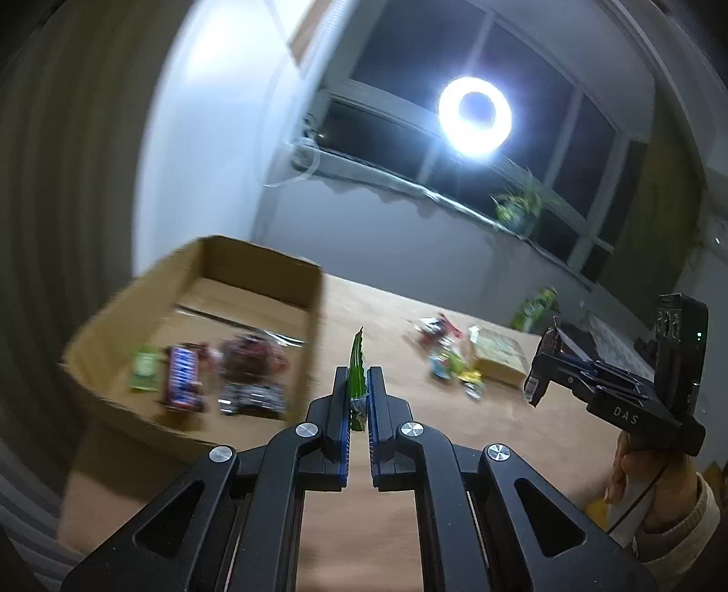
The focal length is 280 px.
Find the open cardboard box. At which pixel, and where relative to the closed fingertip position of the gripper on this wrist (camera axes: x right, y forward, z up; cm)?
[255,268], offset (-13.2, 20.9, 7.9)

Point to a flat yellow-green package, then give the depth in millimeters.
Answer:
[498, 357], 374 millimeters

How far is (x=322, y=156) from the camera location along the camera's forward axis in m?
0.74

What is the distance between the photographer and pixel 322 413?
0.09 m

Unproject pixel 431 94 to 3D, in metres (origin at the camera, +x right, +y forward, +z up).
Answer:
(0.422, 1.246, 1.205)

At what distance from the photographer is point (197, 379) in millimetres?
185

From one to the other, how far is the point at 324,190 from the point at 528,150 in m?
1.58

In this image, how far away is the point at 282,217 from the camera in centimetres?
81.6

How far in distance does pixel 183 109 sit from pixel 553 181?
2232 mm

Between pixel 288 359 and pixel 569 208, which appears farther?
pixel 569 208

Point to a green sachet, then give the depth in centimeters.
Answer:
[145,373], 17.4 centimeters

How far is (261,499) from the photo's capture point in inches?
1.93

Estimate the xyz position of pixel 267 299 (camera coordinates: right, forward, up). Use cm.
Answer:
(-11.7, 34.8, 0.5)

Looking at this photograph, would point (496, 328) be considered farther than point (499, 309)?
No

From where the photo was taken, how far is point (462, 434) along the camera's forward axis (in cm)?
26.2

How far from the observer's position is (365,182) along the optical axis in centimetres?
79.4

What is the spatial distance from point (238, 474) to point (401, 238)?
887 millimetres

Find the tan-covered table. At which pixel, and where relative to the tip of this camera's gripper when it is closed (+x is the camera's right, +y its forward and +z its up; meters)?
(386, 318), offset (0.044, 0.295, 0.011)

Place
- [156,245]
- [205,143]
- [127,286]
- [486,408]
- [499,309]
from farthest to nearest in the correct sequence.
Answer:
[499,309], [486,408], [205,143], [156,245], [127,286]

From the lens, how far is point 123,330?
0.561ft

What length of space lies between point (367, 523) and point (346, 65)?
174.6 centimetres

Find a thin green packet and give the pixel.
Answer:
(356, 364)

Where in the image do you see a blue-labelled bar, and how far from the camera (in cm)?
(182, 378), 17.5 cm
